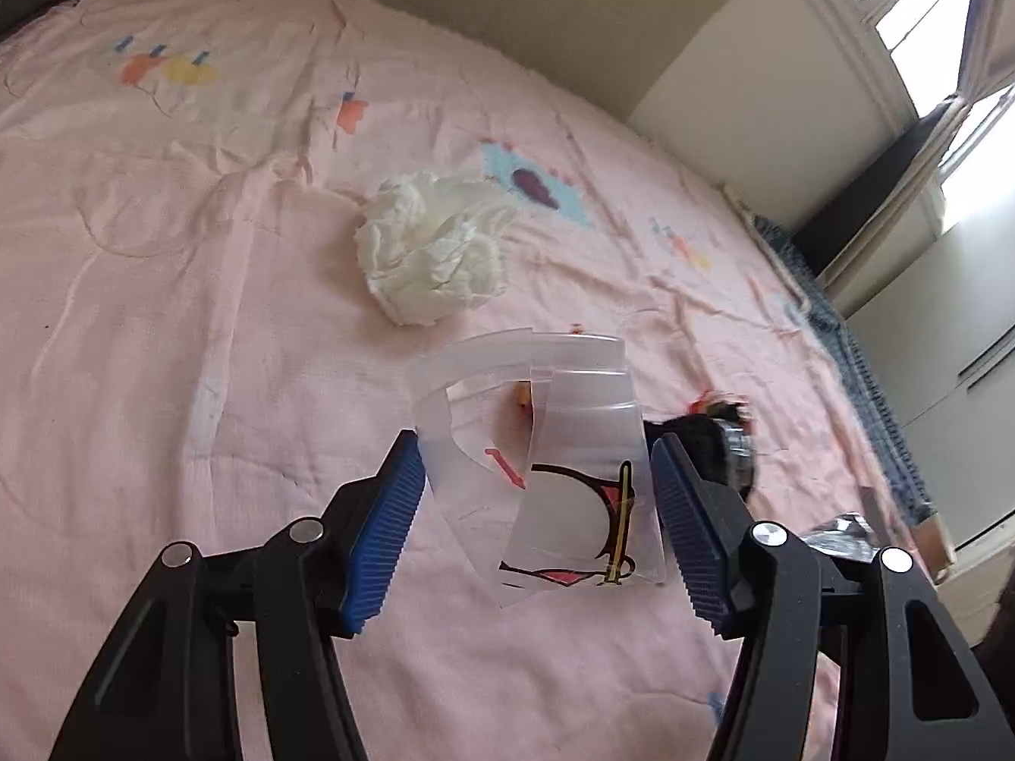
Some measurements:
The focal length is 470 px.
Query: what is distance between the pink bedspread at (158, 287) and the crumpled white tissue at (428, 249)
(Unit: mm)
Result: Estimated: 128mm.
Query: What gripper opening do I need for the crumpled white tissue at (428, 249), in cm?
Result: Probably around 7.4cm.
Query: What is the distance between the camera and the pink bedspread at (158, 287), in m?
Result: Looks like 0.151m.
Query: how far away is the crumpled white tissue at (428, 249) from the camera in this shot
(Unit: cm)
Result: Looks like 21.5cm.
